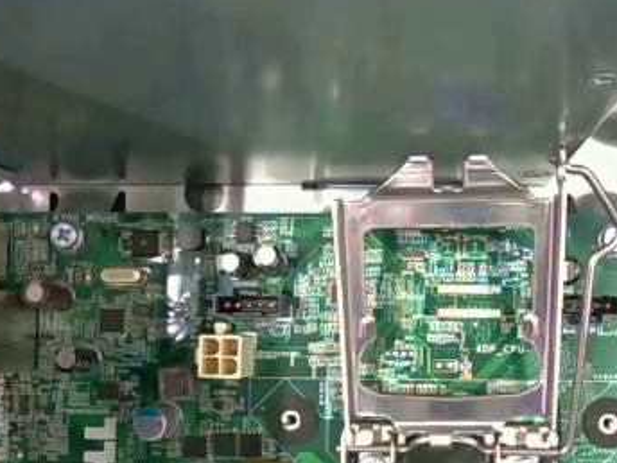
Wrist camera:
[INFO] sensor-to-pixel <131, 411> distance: 17.5 centimetres.
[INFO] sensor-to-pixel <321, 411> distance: 16.8 centimetres.
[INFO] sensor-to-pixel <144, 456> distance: 17.3 centimetres.
